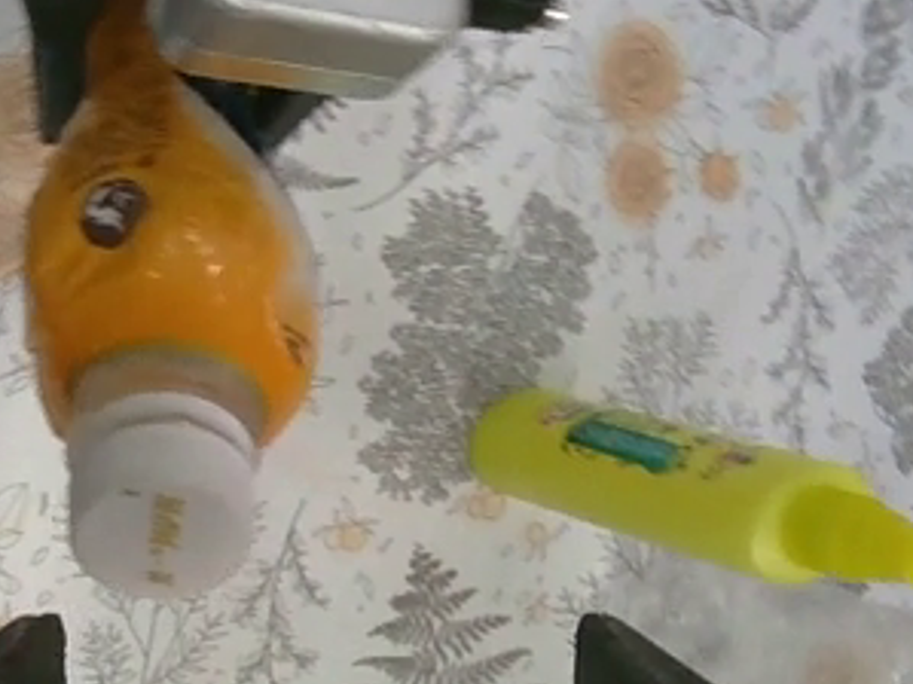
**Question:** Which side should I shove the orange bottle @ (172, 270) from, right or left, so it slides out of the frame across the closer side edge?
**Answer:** Right

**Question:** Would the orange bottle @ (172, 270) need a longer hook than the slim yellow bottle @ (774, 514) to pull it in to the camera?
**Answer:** No

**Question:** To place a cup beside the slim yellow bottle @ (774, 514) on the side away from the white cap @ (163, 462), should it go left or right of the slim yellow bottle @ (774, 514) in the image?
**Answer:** Right

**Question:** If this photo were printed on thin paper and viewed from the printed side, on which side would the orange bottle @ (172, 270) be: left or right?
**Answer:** Left

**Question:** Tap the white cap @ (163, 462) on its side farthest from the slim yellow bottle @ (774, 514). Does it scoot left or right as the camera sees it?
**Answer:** Right

